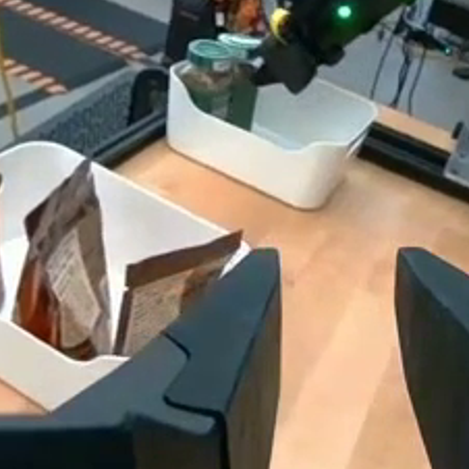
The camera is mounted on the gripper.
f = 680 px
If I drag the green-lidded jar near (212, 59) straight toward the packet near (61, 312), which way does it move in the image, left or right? left
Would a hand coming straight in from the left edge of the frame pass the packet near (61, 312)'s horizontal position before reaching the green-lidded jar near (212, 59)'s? yes
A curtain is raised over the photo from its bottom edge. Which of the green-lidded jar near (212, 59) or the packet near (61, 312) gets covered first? the packet
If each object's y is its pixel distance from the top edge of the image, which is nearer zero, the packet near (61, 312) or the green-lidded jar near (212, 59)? the green-lidded jar
